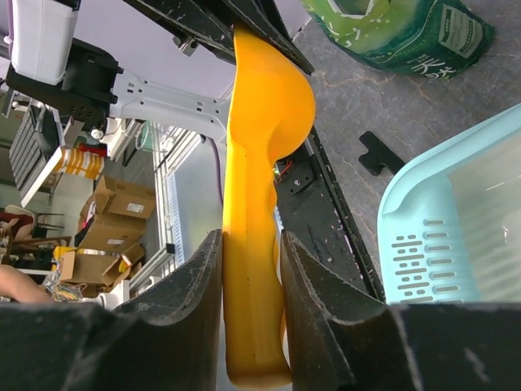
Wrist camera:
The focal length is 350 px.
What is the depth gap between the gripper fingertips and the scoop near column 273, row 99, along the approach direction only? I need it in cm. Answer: Roughly 6.9cm ahead of the tips.
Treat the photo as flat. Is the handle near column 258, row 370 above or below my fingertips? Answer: In the photo, the handle near column 258, row 370 is below the fingertips.
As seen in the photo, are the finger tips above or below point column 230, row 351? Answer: In the photo, the finger tips are above point column 230, row 351.
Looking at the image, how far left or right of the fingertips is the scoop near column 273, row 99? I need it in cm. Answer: Close to 1.0cm to the right.
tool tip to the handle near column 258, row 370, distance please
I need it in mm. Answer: It's 55mm.
